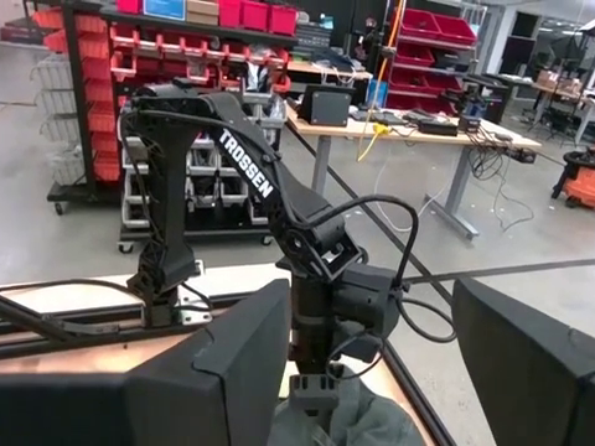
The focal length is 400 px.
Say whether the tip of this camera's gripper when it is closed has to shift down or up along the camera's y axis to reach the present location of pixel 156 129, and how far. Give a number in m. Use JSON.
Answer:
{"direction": "up", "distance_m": 0.136}

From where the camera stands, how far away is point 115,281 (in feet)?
2.680

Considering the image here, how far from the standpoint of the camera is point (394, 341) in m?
1.901

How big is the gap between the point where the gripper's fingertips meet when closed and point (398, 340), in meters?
1.931

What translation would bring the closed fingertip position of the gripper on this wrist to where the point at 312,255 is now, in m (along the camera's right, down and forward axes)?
(-0.002, 0.016, 0.327)

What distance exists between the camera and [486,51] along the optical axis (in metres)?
5.280

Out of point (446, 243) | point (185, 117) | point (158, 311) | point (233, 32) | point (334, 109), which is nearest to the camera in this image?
point (185, 117)

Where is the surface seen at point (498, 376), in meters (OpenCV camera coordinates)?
(0.041, 0.031, 0.077)

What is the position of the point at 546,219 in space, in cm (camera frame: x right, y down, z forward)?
(225.5, -2.9, 345.2)

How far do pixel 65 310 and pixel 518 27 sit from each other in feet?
20.592

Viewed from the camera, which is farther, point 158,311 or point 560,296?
point 560,296

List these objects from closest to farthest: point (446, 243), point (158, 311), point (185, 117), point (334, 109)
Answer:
point (185, 117), point (158, 311), point (334, 109), point (446, 243)

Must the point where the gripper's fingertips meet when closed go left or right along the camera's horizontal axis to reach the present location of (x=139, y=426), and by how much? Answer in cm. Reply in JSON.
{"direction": "left", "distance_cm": 3.5}

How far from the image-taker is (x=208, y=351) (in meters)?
0.067

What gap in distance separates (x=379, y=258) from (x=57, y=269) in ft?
6.018

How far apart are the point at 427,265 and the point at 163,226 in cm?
226.1

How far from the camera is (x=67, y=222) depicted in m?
2.550

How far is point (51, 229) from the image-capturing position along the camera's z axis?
246.7 centimetres

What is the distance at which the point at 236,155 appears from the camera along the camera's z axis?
46.6 cm

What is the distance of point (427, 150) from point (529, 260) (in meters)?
2.291

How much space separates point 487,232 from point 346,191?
121.7cm

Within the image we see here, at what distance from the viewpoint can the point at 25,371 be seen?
0.624 meters

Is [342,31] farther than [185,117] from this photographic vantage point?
Yes

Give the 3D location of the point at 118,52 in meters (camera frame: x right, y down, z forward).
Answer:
(-0.859, -0.824, 2.010)

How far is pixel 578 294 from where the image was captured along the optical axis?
245.7 centimetres

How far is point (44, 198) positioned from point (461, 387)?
9.040 ft
